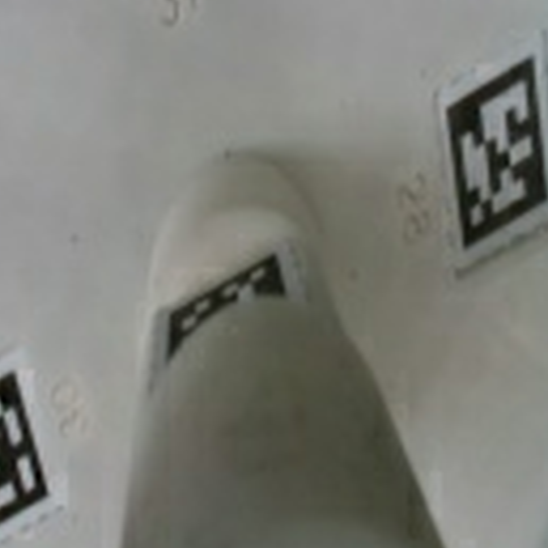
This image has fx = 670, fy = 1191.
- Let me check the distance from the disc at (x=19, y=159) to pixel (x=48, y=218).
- about 0.9 centimeters
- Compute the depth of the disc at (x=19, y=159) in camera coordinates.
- about 14.5 centimeters
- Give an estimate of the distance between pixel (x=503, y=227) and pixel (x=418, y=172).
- about 2.2 centimeters
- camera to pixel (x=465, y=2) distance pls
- about 15.0 centimeters
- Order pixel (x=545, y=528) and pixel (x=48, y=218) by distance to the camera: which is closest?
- pixel (x=48, y=218)
